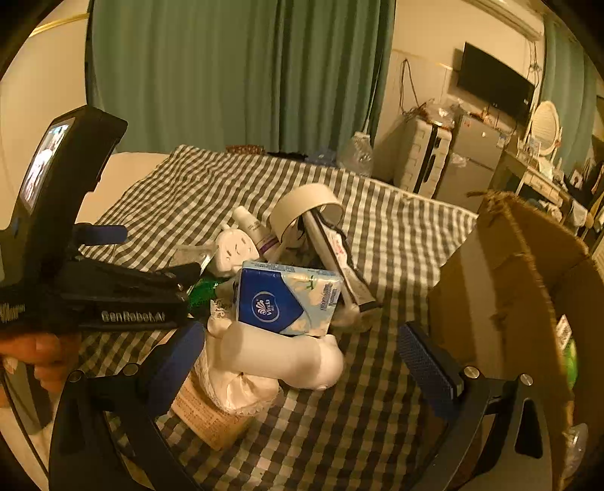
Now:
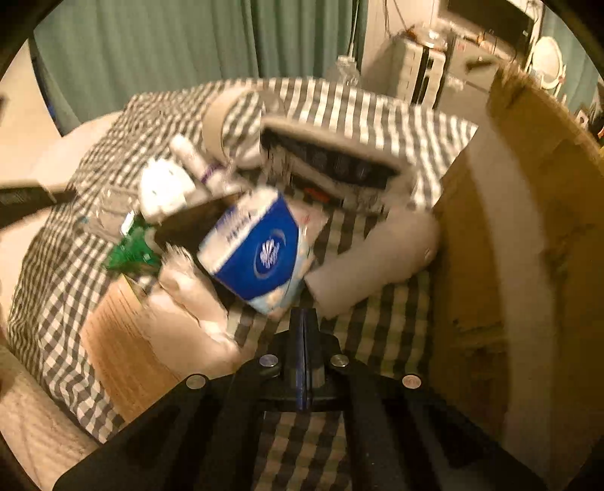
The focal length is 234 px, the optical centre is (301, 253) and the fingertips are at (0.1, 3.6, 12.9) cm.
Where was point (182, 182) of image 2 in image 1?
[250, 250]
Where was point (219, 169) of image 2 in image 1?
[275, 243]
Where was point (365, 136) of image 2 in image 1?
[385, 228]
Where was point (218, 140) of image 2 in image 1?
[286, 224]
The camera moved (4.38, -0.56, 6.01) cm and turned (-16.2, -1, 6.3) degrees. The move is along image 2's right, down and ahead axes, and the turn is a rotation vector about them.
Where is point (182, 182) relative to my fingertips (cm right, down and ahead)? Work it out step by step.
In image 1: (250, 250)
Lens distortion: too large to triangulate
Depth by eye ≈ 16.3 cm
Right of the camera ≈ -9.5 cm
Down from the camera ≈ -5.6 cm
Offset = (right, down, depth) - fingertips = (-9.5, -5.6, 16.3) - (0.1, 3.6, 12.9) = (-9.6, -9.2, 3.4) cm
Would closing now pinch that exact spot? no
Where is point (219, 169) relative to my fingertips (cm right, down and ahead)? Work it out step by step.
In image 1: (275, 243)
Lens distortion: too large to triangulate
Depth by eye ≈ 19.1 cm
Right of the camera ≈ -7.3 cm
Down from the camera ≈ -7.6 cm
Offset = (right, down, depth) - fingertips = (-7.3, -7.6, 19.1) - (0.1, 3.6, 12.9) = (-7.4, -11.2, 6.2) cm
Would closing now pinch that exact spot? no
